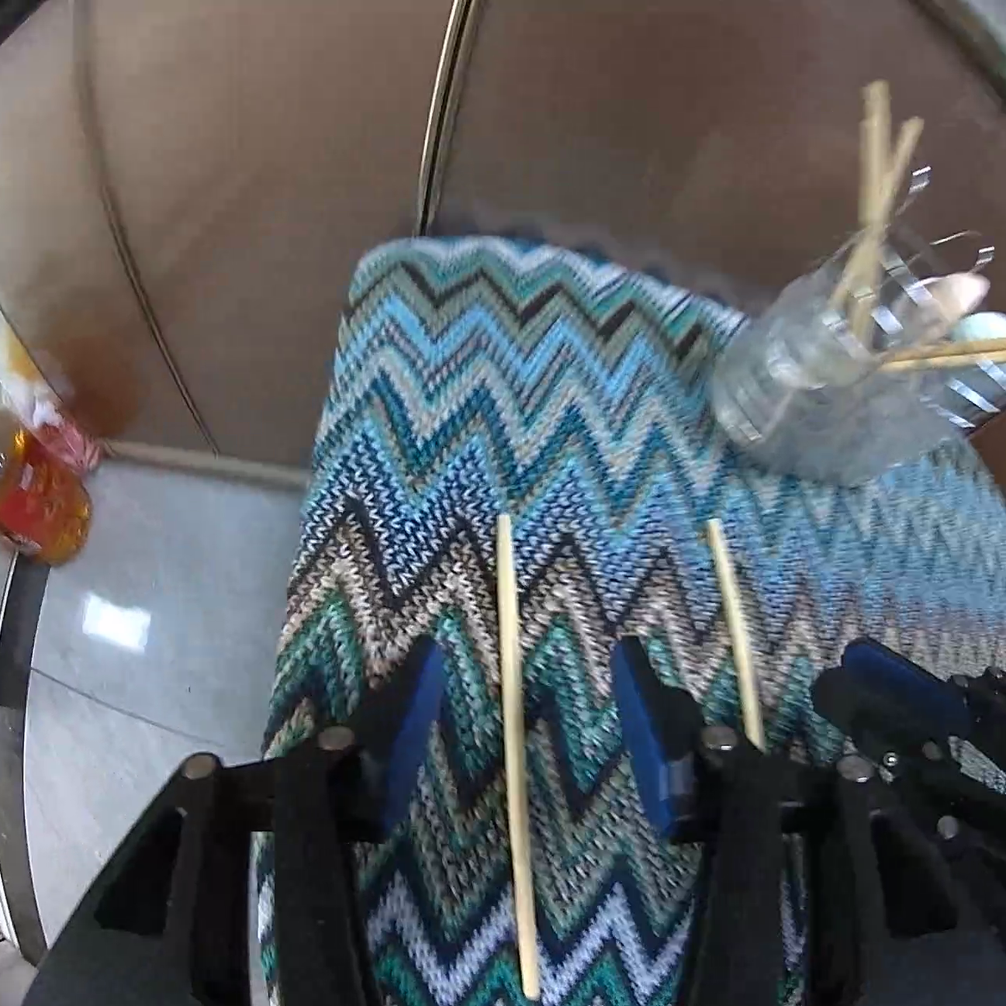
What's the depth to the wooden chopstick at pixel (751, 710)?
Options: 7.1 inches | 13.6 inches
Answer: 7.1 inches
